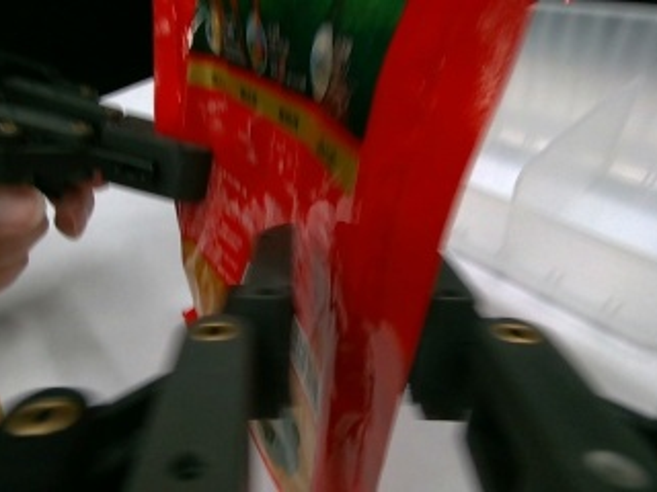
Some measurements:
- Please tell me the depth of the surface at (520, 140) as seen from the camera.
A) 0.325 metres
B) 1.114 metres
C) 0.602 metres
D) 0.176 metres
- A
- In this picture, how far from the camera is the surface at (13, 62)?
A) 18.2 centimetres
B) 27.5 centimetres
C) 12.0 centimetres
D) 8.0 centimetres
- A
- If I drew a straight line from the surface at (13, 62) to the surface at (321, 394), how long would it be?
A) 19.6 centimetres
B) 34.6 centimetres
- A
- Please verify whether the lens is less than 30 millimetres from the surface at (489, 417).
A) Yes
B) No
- B
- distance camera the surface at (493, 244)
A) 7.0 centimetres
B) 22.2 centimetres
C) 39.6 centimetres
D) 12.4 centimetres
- B
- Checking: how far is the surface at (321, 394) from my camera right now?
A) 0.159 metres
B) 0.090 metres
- B
